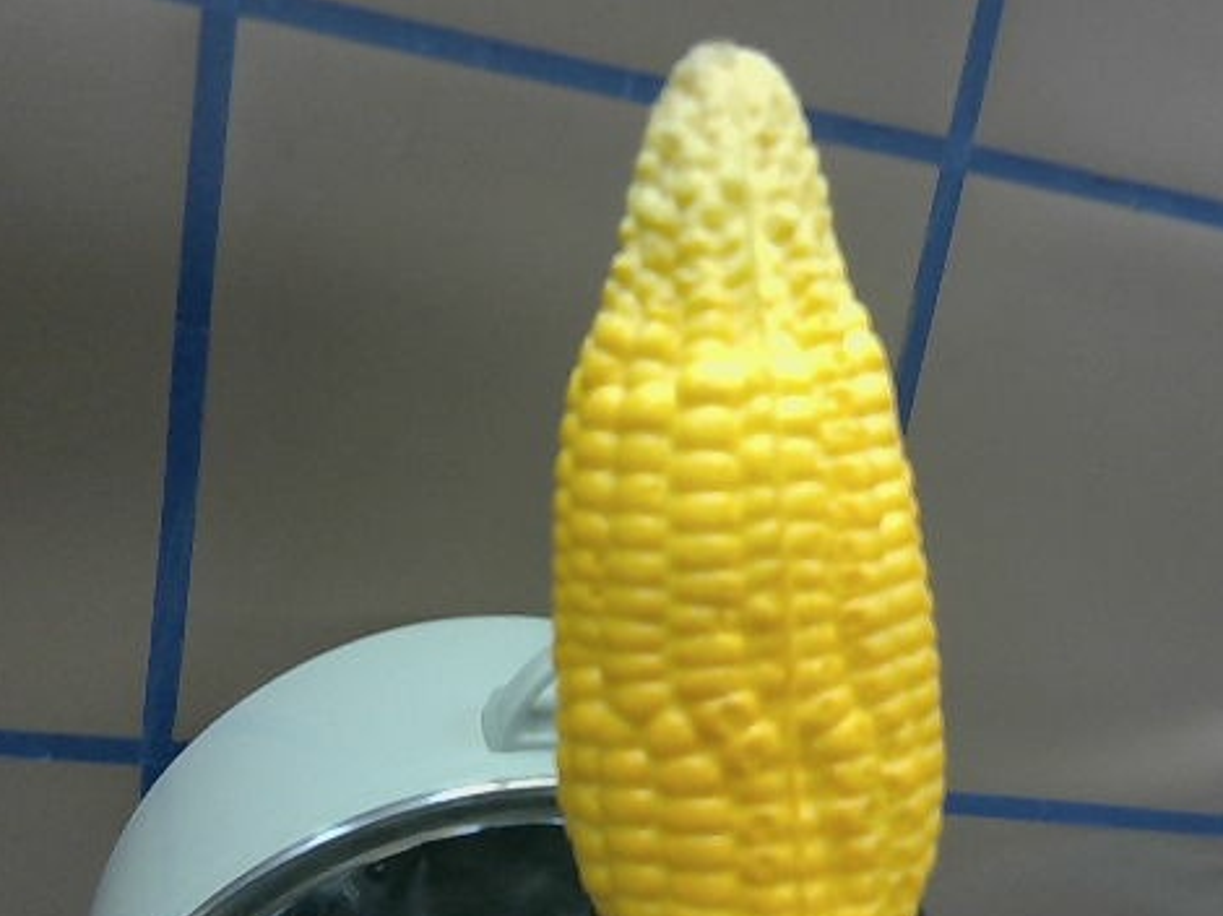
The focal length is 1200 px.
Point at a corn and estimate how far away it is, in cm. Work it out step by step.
Position in the image: (750, 774)
Endpoints: (556, 611), (928, 597)
Apparent size = √((928 - 556)² + (611 - 597)²) = 372 px
True size ≈ 4.1 cm
Depth = focal length × true size / apparent size = 1200 × 4.1 / 372 = 13.2 cm
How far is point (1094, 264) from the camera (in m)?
0.436
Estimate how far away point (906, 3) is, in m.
0.396
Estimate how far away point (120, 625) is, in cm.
38.6
